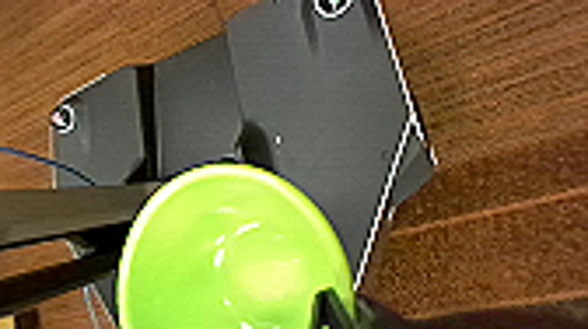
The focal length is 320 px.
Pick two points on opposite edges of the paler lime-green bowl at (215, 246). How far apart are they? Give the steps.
Actual size: about 9.6 cm
Opposite edges: (127, 246), (337, 246)
Size in pixels = 337 - 127 = 210 px
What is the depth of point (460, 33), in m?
0.612
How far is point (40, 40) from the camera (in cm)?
103.2
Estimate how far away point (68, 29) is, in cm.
97.8
